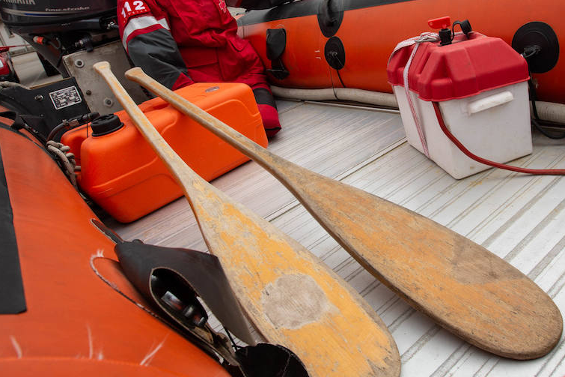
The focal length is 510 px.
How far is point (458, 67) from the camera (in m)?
1.114
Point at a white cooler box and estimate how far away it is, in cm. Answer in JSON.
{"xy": [463, 100], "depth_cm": 114.1}
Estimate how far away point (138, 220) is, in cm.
144.3
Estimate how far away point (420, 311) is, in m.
0.858
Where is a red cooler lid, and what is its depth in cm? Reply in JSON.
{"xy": [458, 67], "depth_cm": 111.4}
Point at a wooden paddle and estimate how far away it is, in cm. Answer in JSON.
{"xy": [409, 252], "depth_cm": 96.2}
